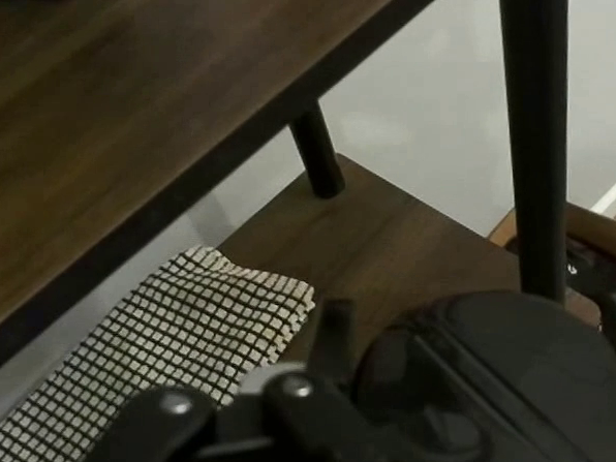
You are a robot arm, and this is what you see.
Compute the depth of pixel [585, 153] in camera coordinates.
136.7 cm
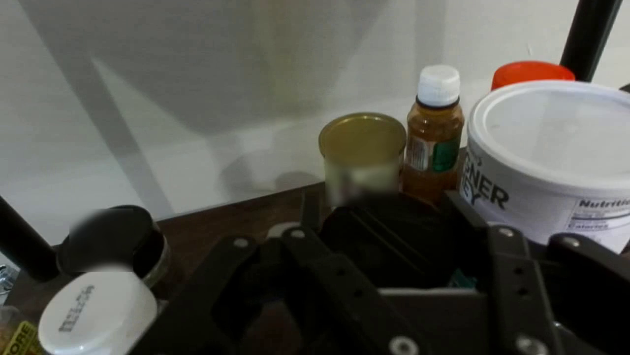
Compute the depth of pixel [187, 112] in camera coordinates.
44.1 cm
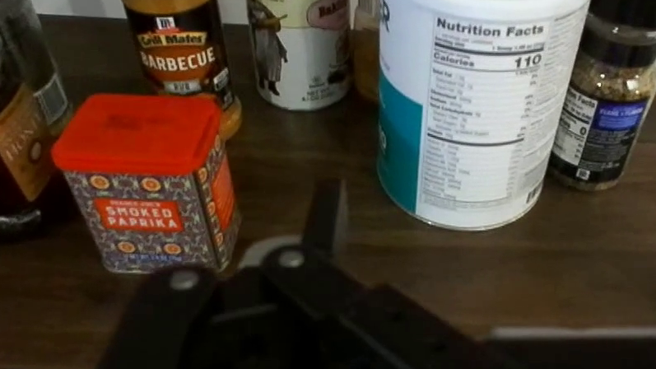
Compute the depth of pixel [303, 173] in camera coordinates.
37.3 cm
